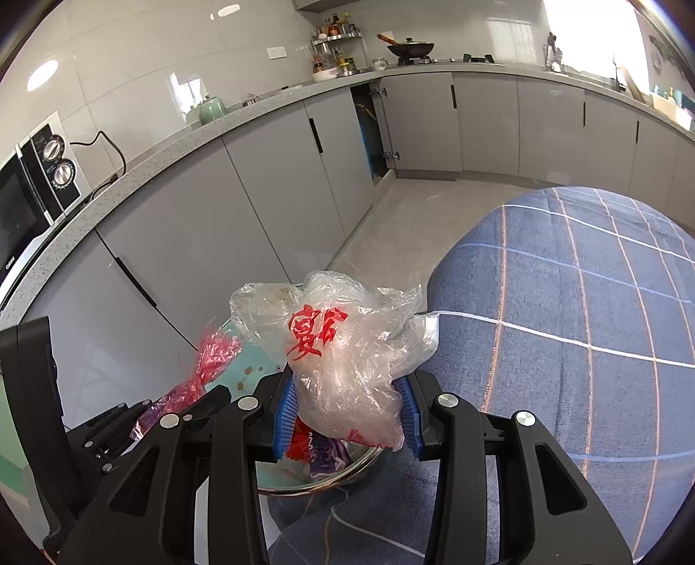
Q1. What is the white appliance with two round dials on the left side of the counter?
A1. A microwave

Q2. Let me know the depth of the blue checked cloth located at <565, 304>.
A2. The blue checked cloth located at <565, 304> appears at a camera distance of 17.3 cm.

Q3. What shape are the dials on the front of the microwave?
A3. Round

Q4. How far is pixel <531, 321> from me, looking through this camera?
A4. The depth at pixel <531, 321> is 17.3 cm.

Q5. Can you tell how far pixel <478, 88> is from the camera?
A5. From the viewpoint of this photo, pixel <478, 88> is 103.8 cm away.

Q6. distance from camera to pixel <356, 412>?
A6. Seen from the camera, pixel <356, 412> lies at a depth of 9.4 cm.

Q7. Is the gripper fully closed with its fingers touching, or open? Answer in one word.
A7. Open

